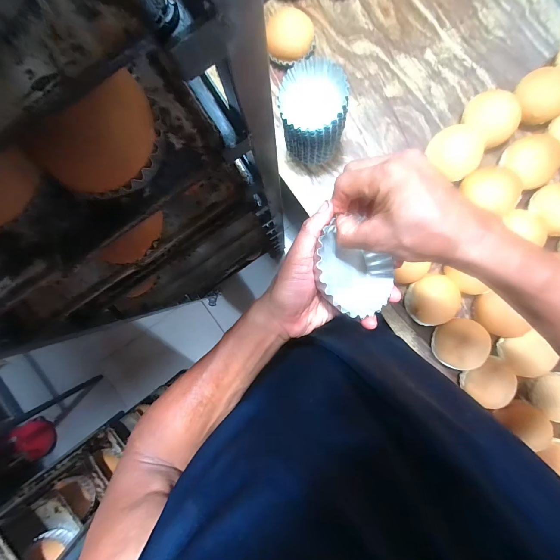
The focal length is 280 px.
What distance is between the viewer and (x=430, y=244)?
0.720ft

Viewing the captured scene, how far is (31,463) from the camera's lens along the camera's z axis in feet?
3.886

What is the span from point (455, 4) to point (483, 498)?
778 millimetres

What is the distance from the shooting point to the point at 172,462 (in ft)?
0.968

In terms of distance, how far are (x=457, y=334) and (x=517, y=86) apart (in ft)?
1.512

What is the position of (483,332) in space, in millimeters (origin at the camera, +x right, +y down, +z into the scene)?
(359, 92, 499)

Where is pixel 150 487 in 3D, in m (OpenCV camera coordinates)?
(-0.120, 0.192, 0.262)

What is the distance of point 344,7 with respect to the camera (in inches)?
21.71

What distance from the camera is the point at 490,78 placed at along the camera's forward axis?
539 mm

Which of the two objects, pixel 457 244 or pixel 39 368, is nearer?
pixel 457 244

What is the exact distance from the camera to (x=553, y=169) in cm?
49.0

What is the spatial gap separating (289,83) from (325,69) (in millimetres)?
54

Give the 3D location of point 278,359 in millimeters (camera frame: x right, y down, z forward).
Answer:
(-1, 107, 382)

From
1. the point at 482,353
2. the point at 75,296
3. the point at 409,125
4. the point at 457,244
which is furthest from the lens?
the point at 409,125

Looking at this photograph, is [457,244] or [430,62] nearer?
[457,244]

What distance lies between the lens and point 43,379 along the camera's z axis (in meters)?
1.341

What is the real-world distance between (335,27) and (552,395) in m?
0.821

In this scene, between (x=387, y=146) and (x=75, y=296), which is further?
(x=387, y=146)

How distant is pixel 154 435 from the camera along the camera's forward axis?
297 millimetres

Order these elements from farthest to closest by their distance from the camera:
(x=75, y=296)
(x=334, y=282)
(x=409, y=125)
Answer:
(x=409, y=125) > (x=75, y=296) > (x=334, y=282)

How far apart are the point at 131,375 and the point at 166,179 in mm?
1640

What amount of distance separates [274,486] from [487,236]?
246 millimetres

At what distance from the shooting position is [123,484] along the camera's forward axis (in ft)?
0.879
